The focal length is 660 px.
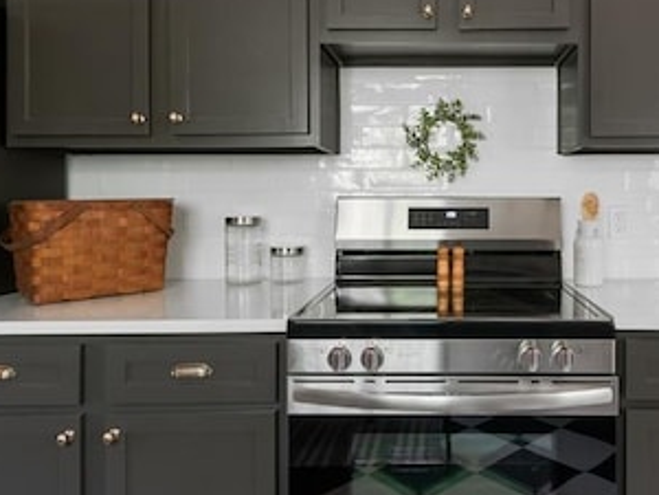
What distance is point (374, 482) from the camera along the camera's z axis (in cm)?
173

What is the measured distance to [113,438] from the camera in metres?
1.85

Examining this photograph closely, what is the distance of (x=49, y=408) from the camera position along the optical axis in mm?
1878

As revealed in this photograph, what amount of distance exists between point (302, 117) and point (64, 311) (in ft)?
2.86

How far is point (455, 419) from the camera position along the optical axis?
166 centimetres

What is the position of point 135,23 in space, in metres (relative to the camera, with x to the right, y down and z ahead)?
(-0.59, -0.71, 2.18)

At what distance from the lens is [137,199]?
2492 millimetres

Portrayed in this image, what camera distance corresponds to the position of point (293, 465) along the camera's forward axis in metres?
1.78

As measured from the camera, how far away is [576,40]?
1.96m

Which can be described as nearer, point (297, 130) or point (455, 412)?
point (455, 412)

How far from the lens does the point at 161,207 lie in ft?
7.66

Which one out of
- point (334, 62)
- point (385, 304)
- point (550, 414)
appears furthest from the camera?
point (334, 62)

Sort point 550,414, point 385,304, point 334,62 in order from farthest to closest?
point 334,62 > point 385,304 > point 550,414

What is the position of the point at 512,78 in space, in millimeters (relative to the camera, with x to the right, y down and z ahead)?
(684, -629, 2345)

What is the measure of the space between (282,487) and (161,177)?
1.29 m

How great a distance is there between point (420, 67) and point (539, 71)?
444 millimetres

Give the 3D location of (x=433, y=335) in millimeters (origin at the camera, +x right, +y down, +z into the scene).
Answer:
(275, 224, 1691)

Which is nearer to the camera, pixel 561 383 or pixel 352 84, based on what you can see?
pixel 561 383

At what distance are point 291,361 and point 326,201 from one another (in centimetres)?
86

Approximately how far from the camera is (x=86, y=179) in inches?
104

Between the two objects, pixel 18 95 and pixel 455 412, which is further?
pixel 18 95

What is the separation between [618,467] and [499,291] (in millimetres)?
705

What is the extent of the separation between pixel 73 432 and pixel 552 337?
4.11ft
